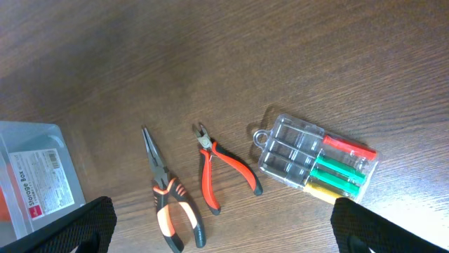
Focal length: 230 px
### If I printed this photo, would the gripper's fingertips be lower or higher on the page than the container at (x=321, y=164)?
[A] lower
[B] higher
A

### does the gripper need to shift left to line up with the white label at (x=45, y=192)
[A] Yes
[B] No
A

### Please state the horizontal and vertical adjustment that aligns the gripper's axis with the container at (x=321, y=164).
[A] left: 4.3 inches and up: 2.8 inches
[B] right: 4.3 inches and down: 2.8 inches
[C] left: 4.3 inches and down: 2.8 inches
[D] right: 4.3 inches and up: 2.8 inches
B

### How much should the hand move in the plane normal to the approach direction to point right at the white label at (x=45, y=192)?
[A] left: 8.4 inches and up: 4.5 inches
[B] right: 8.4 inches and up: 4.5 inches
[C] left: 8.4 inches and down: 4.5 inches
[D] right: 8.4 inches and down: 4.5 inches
C

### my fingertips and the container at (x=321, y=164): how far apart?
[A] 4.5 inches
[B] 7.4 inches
B

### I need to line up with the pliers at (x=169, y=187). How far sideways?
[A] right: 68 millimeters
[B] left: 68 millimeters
B

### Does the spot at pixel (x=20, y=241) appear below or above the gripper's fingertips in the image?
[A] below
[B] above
A

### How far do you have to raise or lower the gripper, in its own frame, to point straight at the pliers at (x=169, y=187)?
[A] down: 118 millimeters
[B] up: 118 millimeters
A

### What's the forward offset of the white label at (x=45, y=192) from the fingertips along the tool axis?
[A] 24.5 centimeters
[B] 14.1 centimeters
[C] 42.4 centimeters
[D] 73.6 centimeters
B

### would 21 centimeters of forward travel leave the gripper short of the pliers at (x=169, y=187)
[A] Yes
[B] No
B

